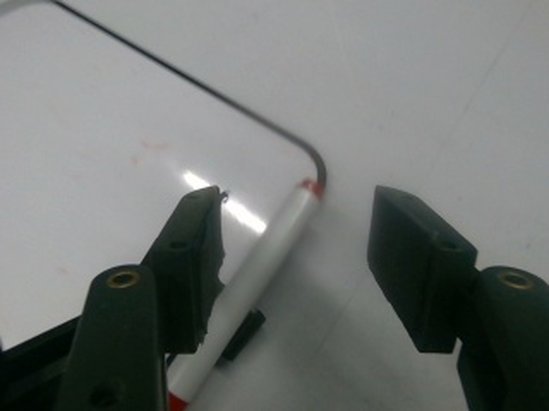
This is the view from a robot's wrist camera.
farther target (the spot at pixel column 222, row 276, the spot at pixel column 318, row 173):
The spot at pixel column 318, row 173
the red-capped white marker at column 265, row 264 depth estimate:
128 mm
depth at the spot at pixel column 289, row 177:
148 mm
